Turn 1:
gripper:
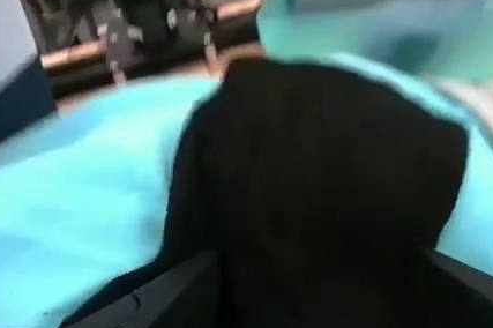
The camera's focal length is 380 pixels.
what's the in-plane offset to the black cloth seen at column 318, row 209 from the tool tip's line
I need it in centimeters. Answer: 0.1 centimetres left, 1.5 centimetres up
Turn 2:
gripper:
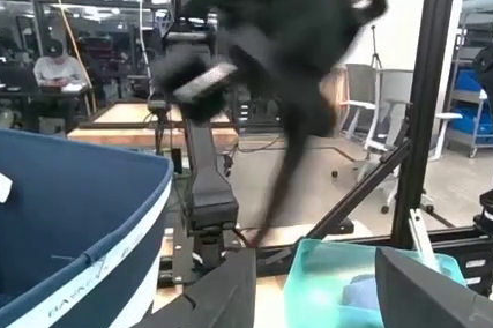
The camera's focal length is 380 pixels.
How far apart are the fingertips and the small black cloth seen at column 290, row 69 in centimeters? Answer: 19.5 centimetres
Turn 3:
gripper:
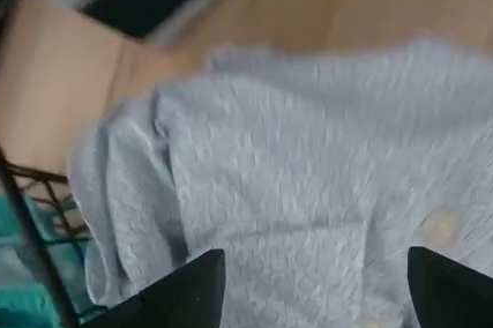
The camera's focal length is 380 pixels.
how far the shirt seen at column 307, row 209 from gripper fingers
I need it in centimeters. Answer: 4.4 centimetres
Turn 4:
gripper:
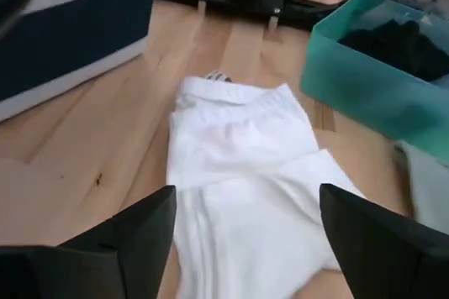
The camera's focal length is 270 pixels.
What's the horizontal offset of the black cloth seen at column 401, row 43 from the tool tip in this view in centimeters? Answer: 18.7 centimetres right
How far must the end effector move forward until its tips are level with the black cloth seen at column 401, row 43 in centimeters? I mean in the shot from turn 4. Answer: 23.3 centimetres
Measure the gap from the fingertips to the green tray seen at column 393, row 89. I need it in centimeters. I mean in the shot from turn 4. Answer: 21.4 centimetres
